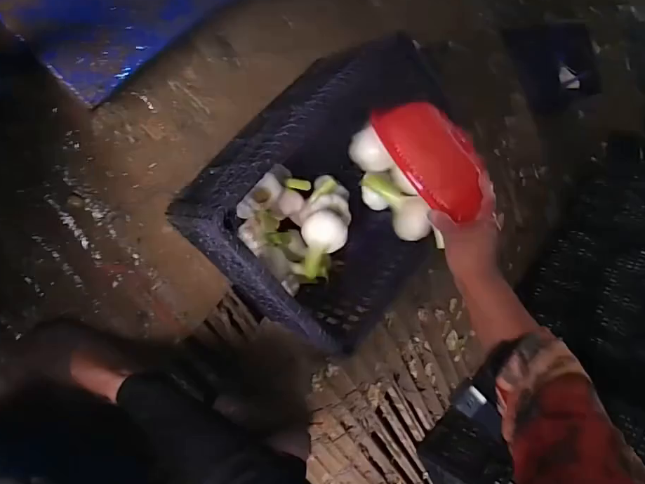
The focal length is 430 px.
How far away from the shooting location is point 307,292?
75.6cm

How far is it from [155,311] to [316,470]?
583 mm

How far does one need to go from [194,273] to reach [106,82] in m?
0.352

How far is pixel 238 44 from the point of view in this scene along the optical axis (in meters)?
0.715

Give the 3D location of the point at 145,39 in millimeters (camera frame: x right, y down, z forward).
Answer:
(-233, -294, 524)

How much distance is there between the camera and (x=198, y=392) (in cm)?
72.7

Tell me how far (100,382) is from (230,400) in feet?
0.978

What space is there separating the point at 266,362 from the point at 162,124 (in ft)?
1.559

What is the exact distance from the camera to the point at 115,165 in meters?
0.616

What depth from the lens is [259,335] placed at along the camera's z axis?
31.16 inches

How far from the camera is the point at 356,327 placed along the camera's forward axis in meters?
0.644

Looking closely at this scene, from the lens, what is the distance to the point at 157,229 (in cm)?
66.2

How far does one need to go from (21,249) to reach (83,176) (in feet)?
0.496

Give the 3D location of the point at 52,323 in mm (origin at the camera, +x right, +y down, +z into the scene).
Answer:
(-423, 122, 573)

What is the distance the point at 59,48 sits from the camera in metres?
0.463

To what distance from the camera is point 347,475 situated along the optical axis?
1010 mm

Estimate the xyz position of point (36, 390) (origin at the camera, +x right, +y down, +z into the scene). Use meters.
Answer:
(-0.438, 0.224, 0.528)
